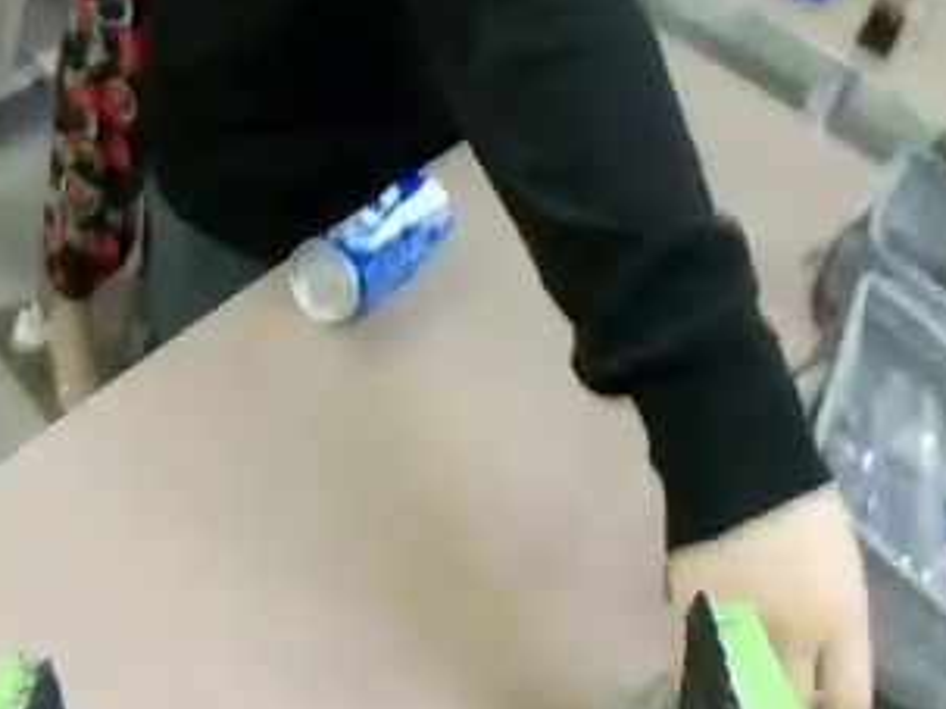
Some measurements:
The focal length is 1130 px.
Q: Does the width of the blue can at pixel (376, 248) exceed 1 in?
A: Yes.
